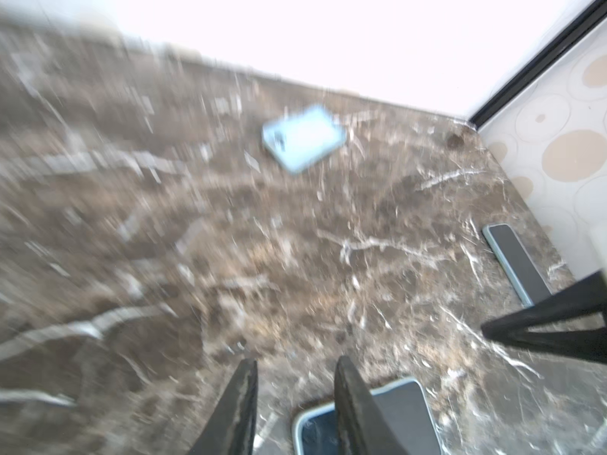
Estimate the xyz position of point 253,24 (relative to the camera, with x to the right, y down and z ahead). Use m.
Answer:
(-0.084, -0.314, 0.418)

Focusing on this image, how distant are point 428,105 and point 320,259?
56.2cm

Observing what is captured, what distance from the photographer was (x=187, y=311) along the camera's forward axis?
234 millimetres

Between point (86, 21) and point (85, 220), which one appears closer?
point (85, 220)

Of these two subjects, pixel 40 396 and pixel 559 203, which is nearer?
pixel 40 396

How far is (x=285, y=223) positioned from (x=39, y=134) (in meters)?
0.273

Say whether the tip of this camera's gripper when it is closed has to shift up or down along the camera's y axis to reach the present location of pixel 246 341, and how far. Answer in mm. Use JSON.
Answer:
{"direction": "down", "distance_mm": 51}

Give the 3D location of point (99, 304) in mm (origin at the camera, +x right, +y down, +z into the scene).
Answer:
(-173, 61, 211)

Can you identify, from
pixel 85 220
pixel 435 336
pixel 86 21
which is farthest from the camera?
pixel 86 21

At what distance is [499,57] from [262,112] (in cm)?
57.4

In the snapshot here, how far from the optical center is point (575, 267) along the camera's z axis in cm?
57.7

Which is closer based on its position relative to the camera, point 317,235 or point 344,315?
point 344,315

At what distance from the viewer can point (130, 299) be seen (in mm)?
221

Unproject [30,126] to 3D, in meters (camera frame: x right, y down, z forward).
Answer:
(-0.283, -0.098, 0.255)

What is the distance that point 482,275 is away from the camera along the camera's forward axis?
417mm

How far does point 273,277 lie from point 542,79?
789mm

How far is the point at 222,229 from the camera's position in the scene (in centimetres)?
28.4

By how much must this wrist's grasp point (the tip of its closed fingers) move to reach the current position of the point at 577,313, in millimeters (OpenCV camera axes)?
(153, -7, 50)

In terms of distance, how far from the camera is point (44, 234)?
0.218 metres

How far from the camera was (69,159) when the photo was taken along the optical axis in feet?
0.837

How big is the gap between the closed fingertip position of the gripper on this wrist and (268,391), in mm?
165

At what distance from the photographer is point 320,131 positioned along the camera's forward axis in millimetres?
429

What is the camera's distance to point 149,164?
286mm

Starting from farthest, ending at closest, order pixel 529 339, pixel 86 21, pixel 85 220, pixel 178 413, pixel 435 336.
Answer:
pixel 86 21 → pixel 435 336 → pixel 85 220 → pixel 178 413 → pixel 529 339

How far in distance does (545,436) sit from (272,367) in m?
0.357

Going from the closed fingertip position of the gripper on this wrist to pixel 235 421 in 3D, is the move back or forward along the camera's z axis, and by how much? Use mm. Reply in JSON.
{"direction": "back", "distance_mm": 29}

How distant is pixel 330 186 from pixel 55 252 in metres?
0.315
